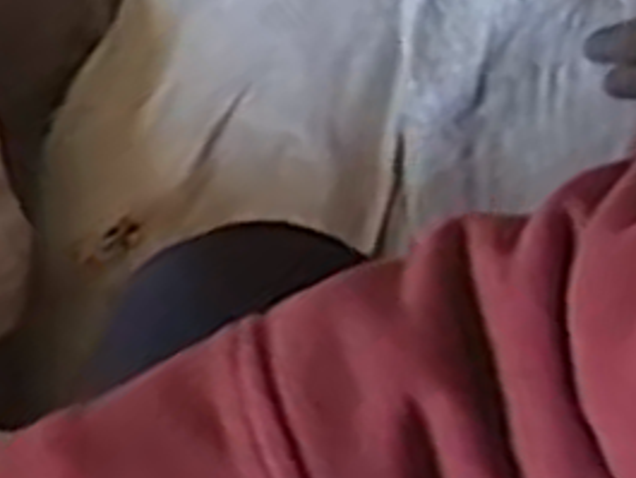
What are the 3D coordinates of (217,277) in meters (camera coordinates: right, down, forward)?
(-0.041, 0.015, 0.644)

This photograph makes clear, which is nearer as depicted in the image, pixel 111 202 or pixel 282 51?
pixel 282 51

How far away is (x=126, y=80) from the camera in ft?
3.32

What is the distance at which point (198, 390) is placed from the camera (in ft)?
1.57

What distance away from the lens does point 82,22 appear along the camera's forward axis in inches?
46.03

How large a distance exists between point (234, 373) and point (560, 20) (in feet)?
1.41

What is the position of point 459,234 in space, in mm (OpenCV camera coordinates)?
(44, -2, 501)

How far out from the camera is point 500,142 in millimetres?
872

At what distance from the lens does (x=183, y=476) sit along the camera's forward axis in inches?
18.06

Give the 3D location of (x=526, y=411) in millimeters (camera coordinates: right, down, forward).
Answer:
(60, 50, 464)

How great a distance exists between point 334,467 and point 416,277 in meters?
0.06

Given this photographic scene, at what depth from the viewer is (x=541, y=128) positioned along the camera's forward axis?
865 mm

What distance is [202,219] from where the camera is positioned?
3.044 feet

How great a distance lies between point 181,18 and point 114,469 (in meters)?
0.54

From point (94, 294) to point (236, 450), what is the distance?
497 millimetres

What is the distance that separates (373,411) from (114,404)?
3.04 inches

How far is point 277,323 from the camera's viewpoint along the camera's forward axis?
485 millimetres

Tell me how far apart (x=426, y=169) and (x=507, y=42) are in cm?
8.4

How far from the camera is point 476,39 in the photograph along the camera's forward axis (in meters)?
0.86
